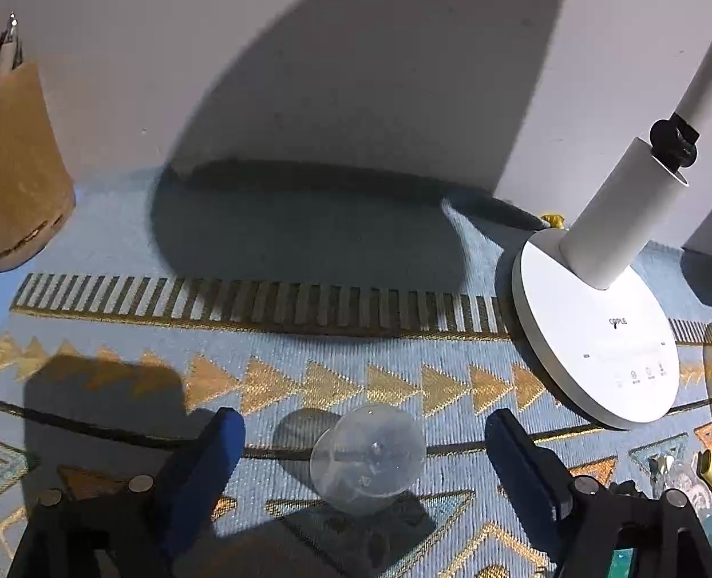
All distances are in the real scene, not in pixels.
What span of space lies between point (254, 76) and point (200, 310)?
0.138m

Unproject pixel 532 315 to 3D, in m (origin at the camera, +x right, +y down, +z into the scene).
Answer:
(0.097, 0.013, 0.176)

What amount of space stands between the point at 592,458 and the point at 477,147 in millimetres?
207

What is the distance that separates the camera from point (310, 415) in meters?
0.141

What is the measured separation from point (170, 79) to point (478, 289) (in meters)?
0.230

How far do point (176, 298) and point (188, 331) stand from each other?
0.073ft

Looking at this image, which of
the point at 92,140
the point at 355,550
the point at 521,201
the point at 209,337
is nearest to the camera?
the point at 355,550

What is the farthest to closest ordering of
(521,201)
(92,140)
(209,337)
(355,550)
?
(521,201), (92,140), (209,337), (355,550)

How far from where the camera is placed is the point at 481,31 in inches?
6.03

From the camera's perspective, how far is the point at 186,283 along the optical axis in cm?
17.2

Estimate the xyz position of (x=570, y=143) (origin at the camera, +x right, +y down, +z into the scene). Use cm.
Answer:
(15.4, -10.9, 20.6)

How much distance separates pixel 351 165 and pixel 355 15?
105 mm

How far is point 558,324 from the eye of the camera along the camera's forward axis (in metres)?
0.175

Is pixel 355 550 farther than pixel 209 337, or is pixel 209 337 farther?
pixel 209 337

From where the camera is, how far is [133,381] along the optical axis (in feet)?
0.440

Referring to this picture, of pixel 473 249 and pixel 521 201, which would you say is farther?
pixel 521 201

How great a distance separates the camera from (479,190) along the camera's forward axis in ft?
0.808

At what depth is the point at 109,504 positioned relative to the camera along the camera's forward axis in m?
0.055

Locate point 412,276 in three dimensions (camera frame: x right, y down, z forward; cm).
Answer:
(3.2, -0.7, 20.0)

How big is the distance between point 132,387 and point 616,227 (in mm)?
276

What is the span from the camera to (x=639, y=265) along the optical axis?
26.4 centimetres

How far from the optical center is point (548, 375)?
0.172m
